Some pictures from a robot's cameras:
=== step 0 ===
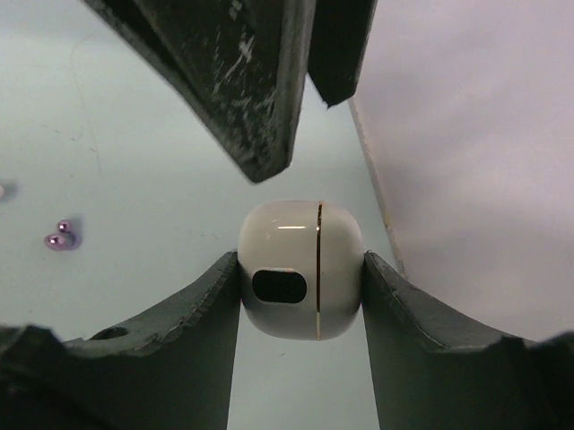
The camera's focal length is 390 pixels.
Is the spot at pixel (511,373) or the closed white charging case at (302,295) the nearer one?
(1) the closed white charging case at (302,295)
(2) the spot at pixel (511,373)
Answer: (2)
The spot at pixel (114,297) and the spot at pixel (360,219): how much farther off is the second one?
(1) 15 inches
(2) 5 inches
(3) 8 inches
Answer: (3)
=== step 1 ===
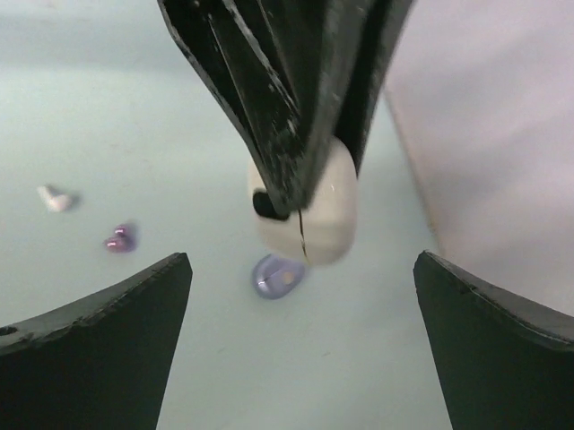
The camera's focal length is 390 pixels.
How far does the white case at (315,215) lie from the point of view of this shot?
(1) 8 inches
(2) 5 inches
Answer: (2)
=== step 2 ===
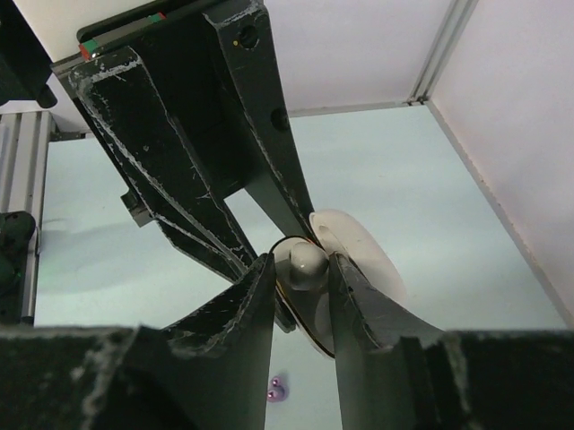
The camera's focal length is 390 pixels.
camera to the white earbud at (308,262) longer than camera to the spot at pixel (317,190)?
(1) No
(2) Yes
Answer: (1)
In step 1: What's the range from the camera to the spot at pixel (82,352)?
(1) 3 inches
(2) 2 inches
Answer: (1)
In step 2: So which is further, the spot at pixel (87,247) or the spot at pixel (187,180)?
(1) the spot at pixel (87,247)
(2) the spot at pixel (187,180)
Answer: (1)
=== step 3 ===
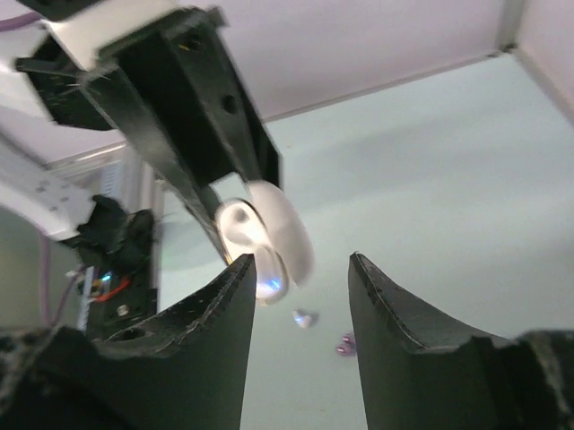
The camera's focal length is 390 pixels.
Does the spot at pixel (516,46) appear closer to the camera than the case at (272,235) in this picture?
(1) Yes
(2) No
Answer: (2)
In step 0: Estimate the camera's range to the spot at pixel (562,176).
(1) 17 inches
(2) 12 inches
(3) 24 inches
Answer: (1)
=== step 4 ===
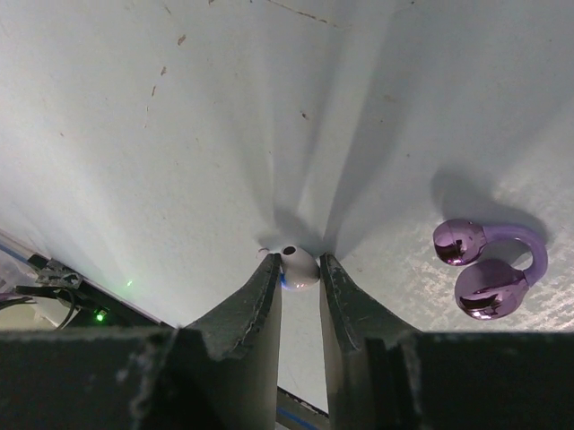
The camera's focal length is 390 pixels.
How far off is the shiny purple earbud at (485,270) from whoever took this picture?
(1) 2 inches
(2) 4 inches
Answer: (2)
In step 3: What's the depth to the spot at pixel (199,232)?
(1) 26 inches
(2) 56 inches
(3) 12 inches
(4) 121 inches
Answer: (1)
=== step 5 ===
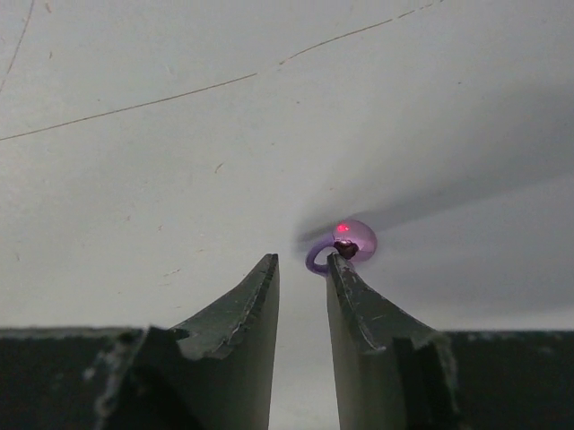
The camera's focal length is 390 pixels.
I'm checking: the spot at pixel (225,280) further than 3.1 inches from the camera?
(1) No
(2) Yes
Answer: (2)
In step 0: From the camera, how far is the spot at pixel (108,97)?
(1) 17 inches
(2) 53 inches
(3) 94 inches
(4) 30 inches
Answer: (1)
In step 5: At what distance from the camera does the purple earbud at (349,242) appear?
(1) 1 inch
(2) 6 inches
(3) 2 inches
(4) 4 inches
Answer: (2)
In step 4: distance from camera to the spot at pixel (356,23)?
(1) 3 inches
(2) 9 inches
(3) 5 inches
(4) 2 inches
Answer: (1)
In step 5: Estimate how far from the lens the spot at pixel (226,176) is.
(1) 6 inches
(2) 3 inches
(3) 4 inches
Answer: (1)
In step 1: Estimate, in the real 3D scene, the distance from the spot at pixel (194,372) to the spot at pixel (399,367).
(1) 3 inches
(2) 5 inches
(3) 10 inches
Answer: (3)
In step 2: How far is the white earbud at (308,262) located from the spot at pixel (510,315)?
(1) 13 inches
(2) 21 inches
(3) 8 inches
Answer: (2)
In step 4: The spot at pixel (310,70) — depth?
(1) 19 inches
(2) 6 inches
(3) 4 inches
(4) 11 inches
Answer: (3)
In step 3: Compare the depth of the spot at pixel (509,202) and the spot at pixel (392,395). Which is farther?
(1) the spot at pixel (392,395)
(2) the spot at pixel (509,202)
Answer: (2)
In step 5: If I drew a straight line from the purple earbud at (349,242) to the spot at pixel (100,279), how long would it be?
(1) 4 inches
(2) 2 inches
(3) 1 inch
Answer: (1)
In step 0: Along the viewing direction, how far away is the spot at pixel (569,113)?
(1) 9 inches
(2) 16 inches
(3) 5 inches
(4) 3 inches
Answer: (2)
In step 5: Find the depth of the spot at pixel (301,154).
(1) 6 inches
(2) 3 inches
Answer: (1)
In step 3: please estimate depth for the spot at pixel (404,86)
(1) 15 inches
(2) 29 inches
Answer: (2)
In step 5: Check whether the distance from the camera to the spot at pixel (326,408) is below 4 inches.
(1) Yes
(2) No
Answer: (2)
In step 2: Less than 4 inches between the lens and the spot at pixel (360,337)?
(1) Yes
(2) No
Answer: (1)
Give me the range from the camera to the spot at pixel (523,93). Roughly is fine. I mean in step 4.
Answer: 3 inches.
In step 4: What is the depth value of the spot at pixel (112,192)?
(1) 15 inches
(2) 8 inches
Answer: (2)
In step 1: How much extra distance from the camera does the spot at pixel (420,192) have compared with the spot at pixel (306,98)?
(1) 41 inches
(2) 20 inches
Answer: (2)
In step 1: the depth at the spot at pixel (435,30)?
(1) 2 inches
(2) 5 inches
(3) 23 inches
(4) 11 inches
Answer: (3)
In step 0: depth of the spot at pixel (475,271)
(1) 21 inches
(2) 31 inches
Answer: (1)
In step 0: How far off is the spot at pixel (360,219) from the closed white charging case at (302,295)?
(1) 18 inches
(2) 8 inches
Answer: (1)
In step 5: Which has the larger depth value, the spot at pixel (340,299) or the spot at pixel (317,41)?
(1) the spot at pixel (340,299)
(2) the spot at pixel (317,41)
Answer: (2)
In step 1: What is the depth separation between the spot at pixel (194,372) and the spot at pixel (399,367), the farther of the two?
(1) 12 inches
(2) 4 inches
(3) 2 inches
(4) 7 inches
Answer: (2)
